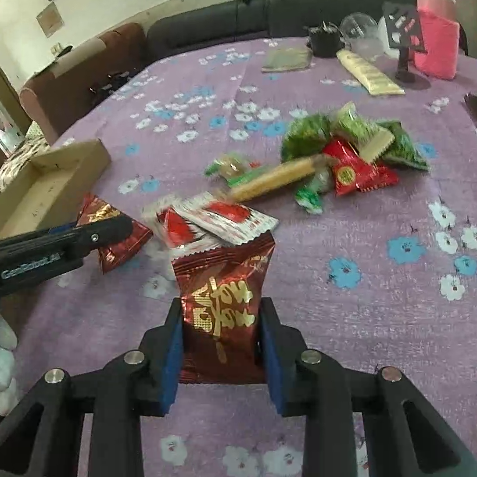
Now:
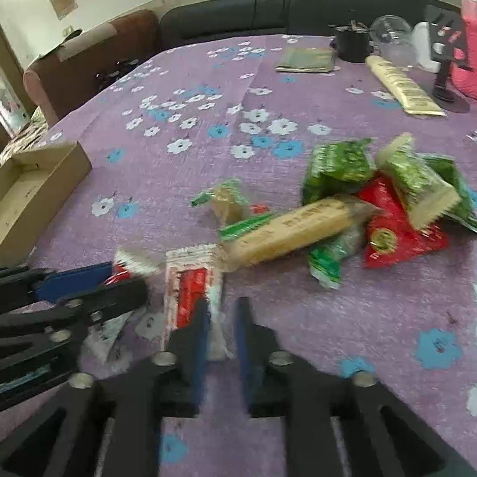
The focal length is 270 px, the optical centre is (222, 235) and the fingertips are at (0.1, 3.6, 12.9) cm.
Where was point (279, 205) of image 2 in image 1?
[268, 163]
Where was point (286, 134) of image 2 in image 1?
[272, 119]
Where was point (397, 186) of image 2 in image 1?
[349, 138]
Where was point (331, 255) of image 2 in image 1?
[310, 190]
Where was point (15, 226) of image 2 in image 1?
[48, 213]
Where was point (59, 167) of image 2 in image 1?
[85, 161]
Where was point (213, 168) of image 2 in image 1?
[217, 148]
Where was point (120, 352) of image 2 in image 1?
[158, 282]
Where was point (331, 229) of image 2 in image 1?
[300, 172]
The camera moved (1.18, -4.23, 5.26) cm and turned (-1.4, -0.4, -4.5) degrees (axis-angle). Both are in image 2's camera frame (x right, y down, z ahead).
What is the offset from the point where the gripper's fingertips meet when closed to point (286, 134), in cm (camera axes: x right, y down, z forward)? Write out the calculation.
Match in image 1: (272, 119)
Lens distortion: too large to triangulate
Estimated depth: about 22.4 cm
Right of the camera: about 5.7 cm
Down from the camera: about -8.9 cm
From the fingertips = (right, down, depth) - fingertips = (5.7, -8.9, 22.4) - (0.1, 3.6, 12.9) = (5.6, -12.5, 9.5) cm
Would the fingertips close on that exact spot? no
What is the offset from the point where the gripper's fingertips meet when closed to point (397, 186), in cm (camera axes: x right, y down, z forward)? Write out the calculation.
Match in image 1: (349, 138)
Lens distortion: too large to triangulate
Estimated depth: about 12.8 cm
Right of the camera: about 9.9 cm
Down from the camera: about -2.8 cm
From the fingertips = (right, down, depth) - fingertips = (9.9, -2.8, 12.8) - (0.1, 3.6, 12.9) = (9.8, -6.4, -0.1) cm
Would the fingertips close on that exact spot? no
